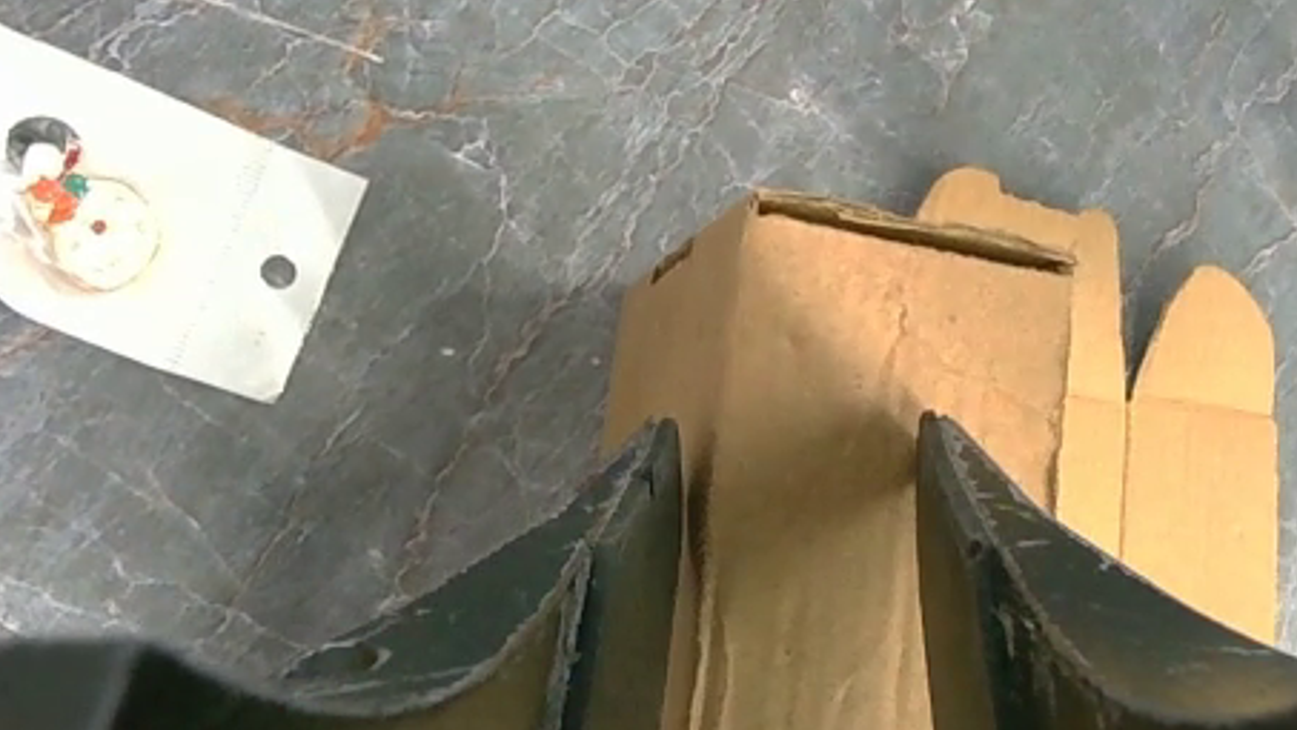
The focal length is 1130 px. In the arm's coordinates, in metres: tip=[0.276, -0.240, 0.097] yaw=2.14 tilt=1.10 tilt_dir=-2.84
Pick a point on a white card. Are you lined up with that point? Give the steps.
White card: at (210, 230)
Spot straight below the gripper: (793, 450)
Offset right in the picture ≈ -0.073 m
Offset up in the picture ≈ 0.041 m
Picture right, in the arm's axes = (cos(yaw), sin(yaw)) = (cos(2.14), sin(2.14)) = (-0.539, 0.842)
Picture up, in the arm's axes = (-sin(yaw), cos(yaw)) = (-0.842, -0.539)
Move = offset right × picture right + offset up × picture up = -0.073 × (-0.539, 0.842) + 0.041 × (-0.842, -0.539) = (0.005, -0.084) m
New position = tip + move = (0.276, -0.240) + (0.005, -0.084) = (0.281, -0.324) m
Distance to move = √(0.005² + (-0.084)²) = 0.084 m
Lined up (within 0.02 m)? 0.084 ≥ 0.02, so no
